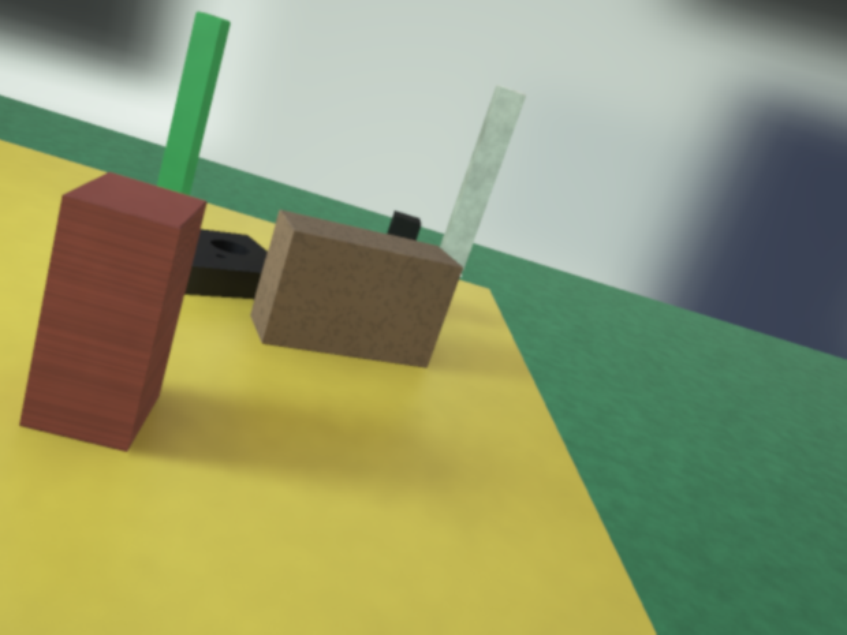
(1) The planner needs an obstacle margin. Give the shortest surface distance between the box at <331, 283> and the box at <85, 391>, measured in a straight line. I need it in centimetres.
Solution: 12.0
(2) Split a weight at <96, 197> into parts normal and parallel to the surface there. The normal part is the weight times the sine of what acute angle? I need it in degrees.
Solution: 88
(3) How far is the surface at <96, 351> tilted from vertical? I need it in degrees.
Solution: 0
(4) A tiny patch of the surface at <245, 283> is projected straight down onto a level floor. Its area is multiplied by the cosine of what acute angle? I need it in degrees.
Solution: 90
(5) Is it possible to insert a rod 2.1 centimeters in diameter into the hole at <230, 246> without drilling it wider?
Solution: yes
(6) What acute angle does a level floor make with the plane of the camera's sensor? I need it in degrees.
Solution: 73
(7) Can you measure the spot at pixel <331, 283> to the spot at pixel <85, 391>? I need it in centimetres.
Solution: 21.4
